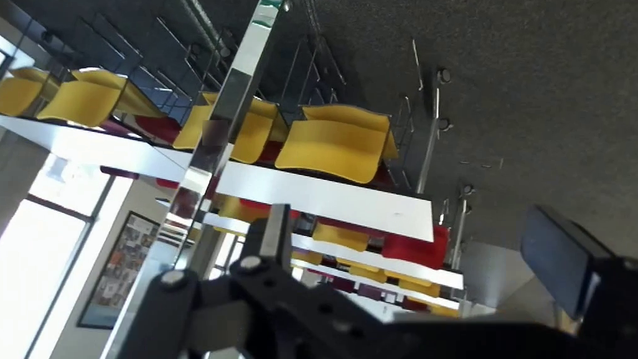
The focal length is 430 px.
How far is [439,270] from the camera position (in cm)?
337.9

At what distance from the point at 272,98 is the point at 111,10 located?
3.739ft

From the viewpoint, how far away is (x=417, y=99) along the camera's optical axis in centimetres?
247.0

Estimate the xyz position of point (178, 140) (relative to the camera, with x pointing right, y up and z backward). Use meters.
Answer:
(-0.705, 0.199, -2.144)

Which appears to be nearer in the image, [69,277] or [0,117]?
[0,117]

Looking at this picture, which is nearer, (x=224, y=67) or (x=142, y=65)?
(x=224, y=67)

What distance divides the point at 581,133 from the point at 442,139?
32.00 inches

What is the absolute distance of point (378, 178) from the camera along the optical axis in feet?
8.397

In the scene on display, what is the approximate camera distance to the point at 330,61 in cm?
237.3

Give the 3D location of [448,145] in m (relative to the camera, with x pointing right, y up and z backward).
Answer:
(0.889, 0.233, -2.916)

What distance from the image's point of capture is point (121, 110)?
2528mm

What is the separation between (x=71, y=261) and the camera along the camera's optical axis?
434.6cm

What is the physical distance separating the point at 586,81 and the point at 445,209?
2326 millimetres

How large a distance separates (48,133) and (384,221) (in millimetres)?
2284

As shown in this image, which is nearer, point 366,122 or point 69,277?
point 366,122

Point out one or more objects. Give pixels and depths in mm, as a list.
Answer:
- chrome post [244, 69]: 408 mm

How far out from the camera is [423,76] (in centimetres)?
224.5

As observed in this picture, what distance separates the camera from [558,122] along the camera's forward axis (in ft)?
7.452
